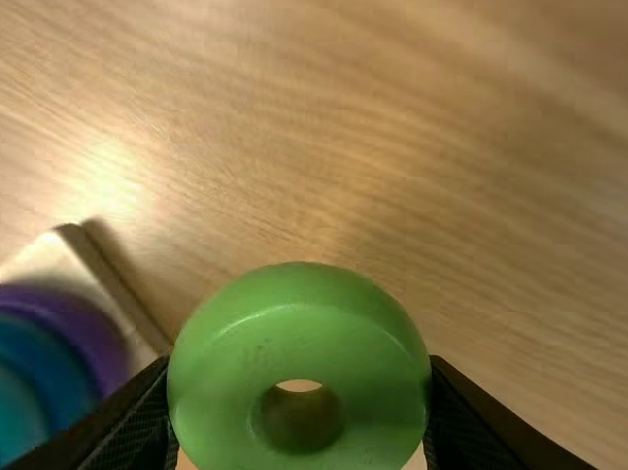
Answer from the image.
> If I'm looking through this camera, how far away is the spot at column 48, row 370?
120 millimetres
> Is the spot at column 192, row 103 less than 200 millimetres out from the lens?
yep
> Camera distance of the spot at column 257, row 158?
170 millimetres
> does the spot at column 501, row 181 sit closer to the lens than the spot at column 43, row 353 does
nope
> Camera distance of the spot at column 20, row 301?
134 millimetres
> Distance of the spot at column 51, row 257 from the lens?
152 millimetres
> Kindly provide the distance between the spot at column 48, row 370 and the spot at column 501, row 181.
182 millimetres
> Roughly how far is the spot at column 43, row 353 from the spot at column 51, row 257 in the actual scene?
45 millimetres
